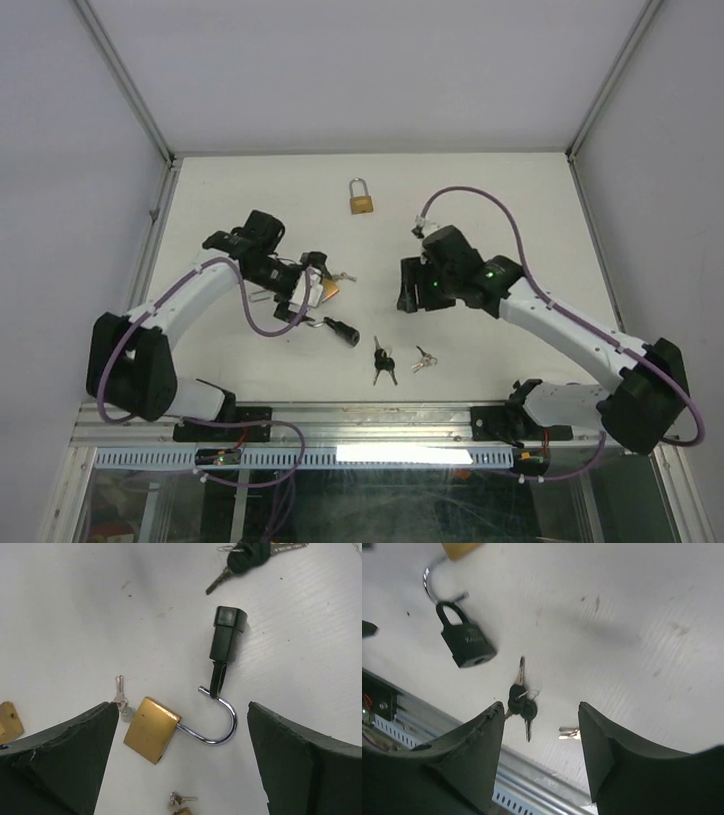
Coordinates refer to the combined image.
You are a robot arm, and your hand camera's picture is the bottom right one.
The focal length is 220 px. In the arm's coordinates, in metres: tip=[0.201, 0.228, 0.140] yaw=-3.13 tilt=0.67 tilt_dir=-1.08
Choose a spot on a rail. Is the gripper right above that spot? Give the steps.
Rail: pixel (532, 793)
Spot straight below the gripper: (578, 666)
Gap right in the image ≈ -0.064 m
Gap up in the image ≈ -0.214 m
Image right, in the arm's axes = (cos(yaw), sin(yaw)) = (cos(-3.13), sin(-3.13)) = (-1.000, -0.012)
Image up, in the arm's axes = (-sin(yaw), cos(yaw)) = (0.012, -1.000)
Move = gap right · image right + gap up · image up = -0.064 · (-1.000, -0.012) + (-0.214) · (0.012, -1.000) = (0.061, 0.215) m
Target = tip + move = (0.201, 0.228) + (0.061, 0.215) = (0.262, 0.443) m
Distance to move = √(0.061² + 0.215²) = 0.223 m
Lined up (within 0.02 m)? 0.223 ≥ 0.02, so no
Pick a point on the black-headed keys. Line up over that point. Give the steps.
Black-headed keys: pixel (522, 701)
Spot straight below the gripper: (578, 666)
Gap right in the image ≈ -0.069 m
Gap up in the image ≈ -0.050 m
Image right, in the arm's axes = (cos(yaw), sin(yaw)) = (cos(-3.13), sin(-3.13)) = (-1.000, -0.012)
Image up, in the arm's axes = (-sin(yaw), cos(yaw)) = (0.012, -1.000)
Move = gap right · image right + gap up · image up = -0.069 · (-1.000, -0.012) + (-0.050) · (0.012, -1.000) = (0.068, 0.051) m
Target = tip + move = (0.201, 0.228) + (0.068, 0.051) = (0.269, 0.279) m
Distance to move = √(0.068² + 0.051²) = 0.085 m
Lined up to begin with (within 0.02 m)? 0.085 ≥ 0.02, so no
